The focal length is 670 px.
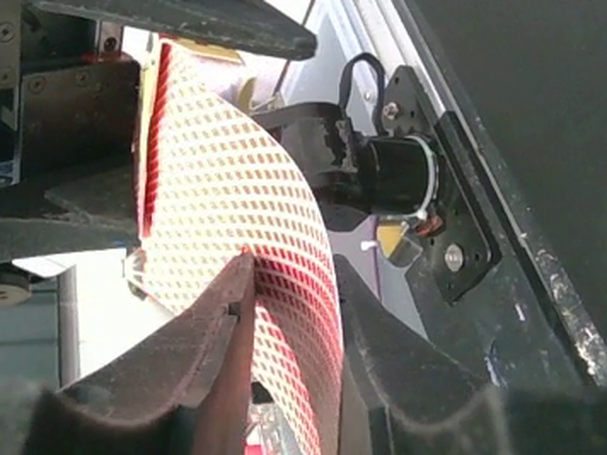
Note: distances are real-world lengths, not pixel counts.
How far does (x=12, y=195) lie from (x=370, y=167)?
31.1cm

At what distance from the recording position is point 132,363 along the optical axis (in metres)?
0.086

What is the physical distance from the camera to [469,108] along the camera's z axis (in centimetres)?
48.8

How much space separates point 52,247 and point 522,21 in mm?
343

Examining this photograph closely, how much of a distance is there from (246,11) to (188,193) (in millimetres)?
60

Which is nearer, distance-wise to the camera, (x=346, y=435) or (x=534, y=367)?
(x=346, y=435)

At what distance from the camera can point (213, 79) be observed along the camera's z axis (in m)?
0.172

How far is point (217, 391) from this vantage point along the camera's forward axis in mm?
78

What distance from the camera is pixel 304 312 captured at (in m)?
0.138

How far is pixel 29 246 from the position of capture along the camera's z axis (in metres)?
0.219

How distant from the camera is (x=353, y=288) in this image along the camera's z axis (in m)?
0.119

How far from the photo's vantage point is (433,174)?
512 millimetres

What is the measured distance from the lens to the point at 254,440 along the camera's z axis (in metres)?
0.950

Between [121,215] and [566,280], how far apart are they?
0.962 feet

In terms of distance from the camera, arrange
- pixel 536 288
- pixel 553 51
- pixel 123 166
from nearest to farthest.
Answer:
1. pixel 123 166
2. pixel 553 51
3. pixel 536 288

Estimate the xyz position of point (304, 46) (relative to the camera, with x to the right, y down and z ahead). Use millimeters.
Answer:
(0, -52, 190)

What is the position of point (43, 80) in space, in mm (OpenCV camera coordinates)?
(-82, -46, 208)

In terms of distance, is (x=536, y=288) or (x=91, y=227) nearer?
(x=91, y=227)

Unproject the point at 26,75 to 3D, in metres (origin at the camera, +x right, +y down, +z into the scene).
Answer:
(-0.087, -0.047, 0.204)

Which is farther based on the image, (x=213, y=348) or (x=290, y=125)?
(x=290, y=125)

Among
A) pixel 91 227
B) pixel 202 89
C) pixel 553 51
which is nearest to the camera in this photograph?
pixel 202 89

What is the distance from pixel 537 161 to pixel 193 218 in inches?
12.22
